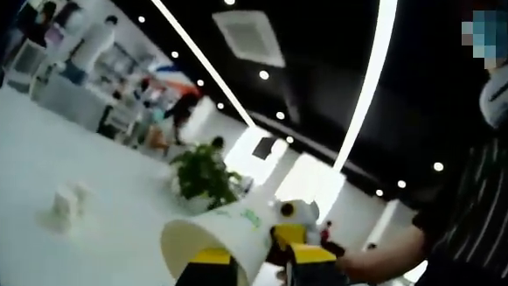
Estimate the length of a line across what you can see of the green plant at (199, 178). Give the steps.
Actual size ~ 23.3 cm
Endpoints: (179, 185), (227, 169)
Size in the image = sqrt((227 - 179)**2 + (185 - 169)**2) = 51 px
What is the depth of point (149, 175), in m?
0.869
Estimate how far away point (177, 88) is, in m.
5.103
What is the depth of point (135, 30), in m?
2.994
